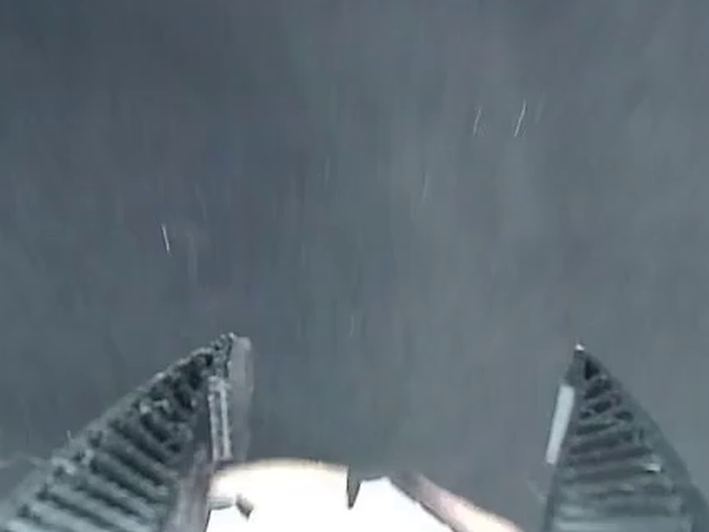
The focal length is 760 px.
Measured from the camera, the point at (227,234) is 0.22 metres away.
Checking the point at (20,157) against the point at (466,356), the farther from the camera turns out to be the point at (466,356).
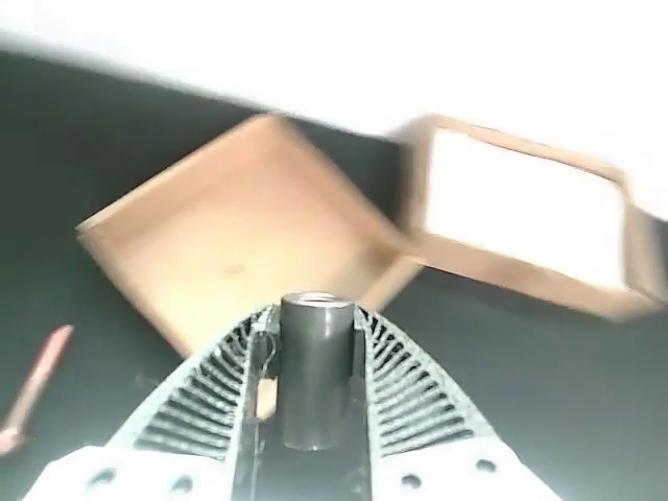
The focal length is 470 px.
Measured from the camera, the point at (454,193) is 0.37 metres away.
